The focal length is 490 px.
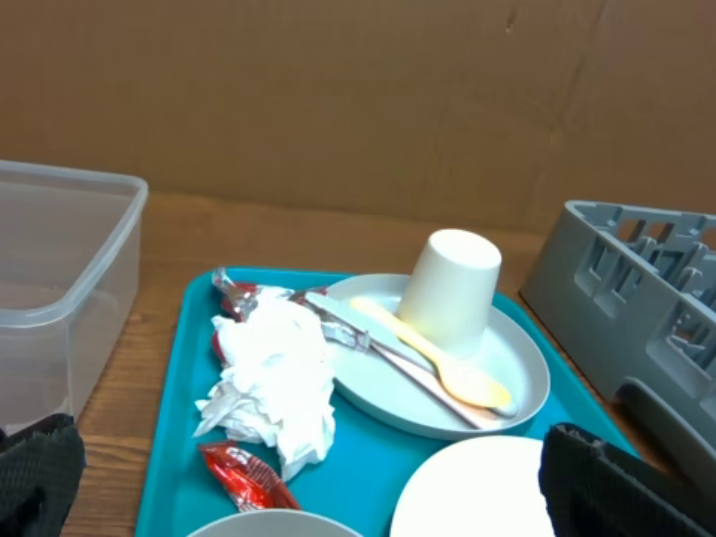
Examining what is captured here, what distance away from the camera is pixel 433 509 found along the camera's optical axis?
0.867 ft

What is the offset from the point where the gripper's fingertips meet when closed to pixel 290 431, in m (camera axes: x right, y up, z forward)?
(-0.028, -0.056, 0.171)

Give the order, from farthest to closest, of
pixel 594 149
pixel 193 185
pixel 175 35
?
1. pixel 594 149
2. pixel 193 185
3. pixel 175 35

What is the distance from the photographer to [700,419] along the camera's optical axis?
1.074 ft

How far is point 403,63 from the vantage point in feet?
1.793

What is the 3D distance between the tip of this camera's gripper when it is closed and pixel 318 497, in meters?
0.198

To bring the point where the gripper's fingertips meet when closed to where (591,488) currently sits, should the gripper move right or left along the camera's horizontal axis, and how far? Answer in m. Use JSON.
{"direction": "right", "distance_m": 0.048}

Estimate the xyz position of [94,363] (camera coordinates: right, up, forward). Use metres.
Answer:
(-0.166, -0.060, 0.291)

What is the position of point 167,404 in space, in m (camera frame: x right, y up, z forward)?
(-0.117, -0.084, 0.287)

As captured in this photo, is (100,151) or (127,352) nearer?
(127,352)

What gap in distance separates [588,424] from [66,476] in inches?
13.99

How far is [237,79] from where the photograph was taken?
0.527m

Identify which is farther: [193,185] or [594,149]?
[594,149]

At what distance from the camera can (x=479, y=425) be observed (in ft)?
1.067

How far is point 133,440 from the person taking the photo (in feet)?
0.905

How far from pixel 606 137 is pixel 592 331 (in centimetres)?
32.1

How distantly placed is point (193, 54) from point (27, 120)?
0.207 metres

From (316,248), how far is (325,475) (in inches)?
11.37

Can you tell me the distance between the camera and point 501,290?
52.7cm

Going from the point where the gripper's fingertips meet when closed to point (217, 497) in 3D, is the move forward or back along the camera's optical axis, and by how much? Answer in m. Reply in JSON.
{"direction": "forward", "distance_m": 0.160}

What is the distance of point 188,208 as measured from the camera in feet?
1.834

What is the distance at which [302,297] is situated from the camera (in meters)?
0.388

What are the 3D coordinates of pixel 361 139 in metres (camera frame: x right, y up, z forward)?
(0.003, 0.155, 0.585)

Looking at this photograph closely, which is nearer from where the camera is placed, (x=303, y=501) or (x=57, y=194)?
(x=303, y=501)

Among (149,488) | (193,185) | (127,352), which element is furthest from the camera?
(193,185)

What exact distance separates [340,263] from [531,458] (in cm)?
27.0

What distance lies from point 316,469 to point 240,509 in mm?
52
